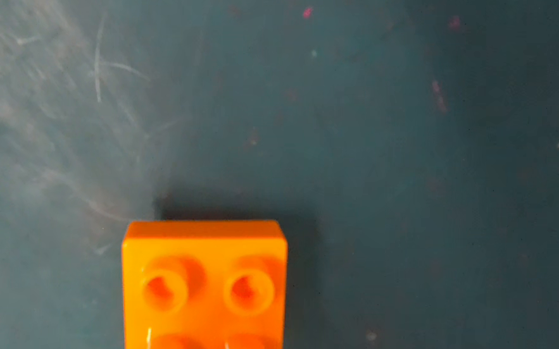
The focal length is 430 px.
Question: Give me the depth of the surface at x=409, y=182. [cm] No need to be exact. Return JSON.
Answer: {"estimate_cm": 11}

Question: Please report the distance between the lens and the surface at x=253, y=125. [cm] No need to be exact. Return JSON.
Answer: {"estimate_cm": 10}

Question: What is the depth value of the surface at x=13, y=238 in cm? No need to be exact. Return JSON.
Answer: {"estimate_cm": 9}

